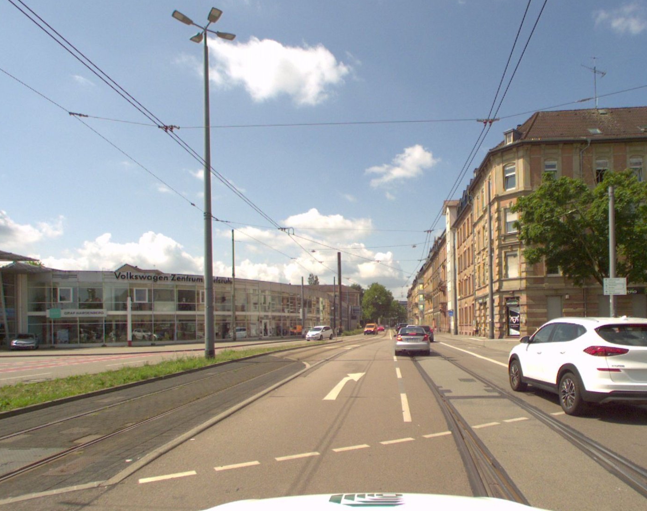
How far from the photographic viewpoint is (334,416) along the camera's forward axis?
745 cm

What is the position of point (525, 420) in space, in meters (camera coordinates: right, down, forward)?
(3.22, 2.57, 6.64)

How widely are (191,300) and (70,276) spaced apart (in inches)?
522

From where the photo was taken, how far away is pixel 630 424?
620 cm

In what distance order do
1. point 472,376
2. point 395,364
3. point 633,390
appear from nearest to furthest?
point 633,390, point 472,376, point 395,364

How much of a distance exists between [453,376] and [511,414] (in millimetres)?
5849

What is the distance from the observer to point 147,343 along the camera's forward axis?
153 feet

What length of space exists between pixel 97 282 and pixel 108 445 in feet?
143

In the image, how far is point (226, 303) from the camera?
2131 inches

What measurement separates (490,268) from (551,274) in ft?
15.3

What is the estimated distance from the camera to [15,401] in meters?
9.61

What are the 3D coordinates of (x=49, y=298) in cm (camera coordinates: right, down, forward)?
(-2540, 418, 4433)

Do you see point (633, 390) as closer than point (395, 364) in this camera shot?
Yes

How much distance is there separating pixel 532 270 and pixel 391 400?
96.8 feet

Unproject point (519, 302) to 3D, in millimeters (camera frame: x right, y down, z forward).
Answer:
(15635, 3615, 34385)

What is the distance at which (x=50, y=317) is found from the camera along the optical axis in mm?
43859

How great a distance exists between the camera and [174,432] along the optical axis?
21.6 feet

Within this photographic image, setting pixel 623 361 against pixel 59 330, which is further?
pixel 59 330

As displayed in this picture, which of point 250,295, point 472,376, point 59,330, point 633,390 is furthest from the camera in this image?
point 250,295

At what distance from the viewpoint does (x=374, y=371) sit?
14.5 meters

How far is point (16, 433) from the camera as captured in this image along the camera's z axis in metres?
7.02

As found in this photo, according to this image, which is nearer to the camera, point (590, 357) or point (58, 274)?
point (590, 357)

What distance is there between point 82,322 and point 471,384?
44278 millimetres
